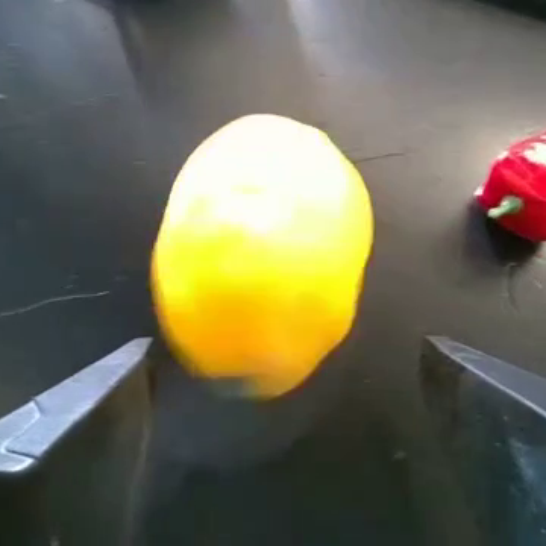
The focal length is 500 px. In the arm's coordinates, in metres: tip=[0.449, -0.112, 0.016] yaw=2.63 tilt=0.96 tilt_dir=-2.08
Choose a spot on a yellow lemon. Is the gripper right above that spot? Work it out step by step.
Yellow lemon: pixel (263, 241)
Going straight down, the gripper lands at: (300, 359)
Error right in the image ≈ -0.008 m
Error up in the image ≈ 0.010 m
Image right, in the arm's axes = (cos(yaw), sin(yaw)) = (cos(2.63), sin(2.63)) = (-0.872, 0.490)
Image up, in the arm's axes = (-sin(yaw), cos(yaw)) = (-0.490, -0.872)
Move = error right * image right + error up * image up = -0.008 * (-0.872, 0.490) + 0.010 * (-0.490, -0.872) = (0.002, -0.013) m
Target = tip + move = (0.449, -0.112) + (0.002, -0.013) = (0.451, -0.125) m
Length of the move = sqrt(0.002^2 + (-0.013)^2) = 0.013 m
Lined up (within 0.02 m)? 0.013 < 0.02, so yes
